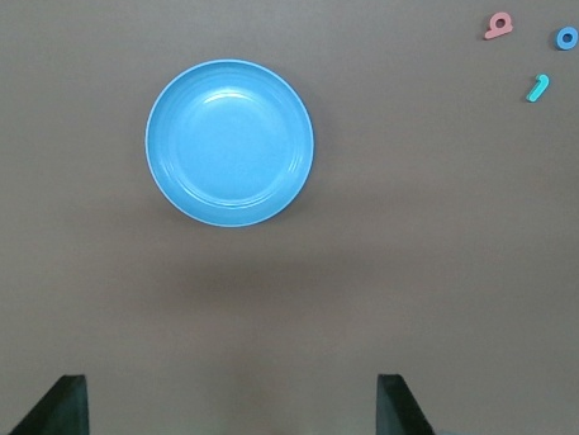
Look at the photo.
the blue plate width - 19.7 centimetres
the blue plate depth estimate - 59.0 centimetres
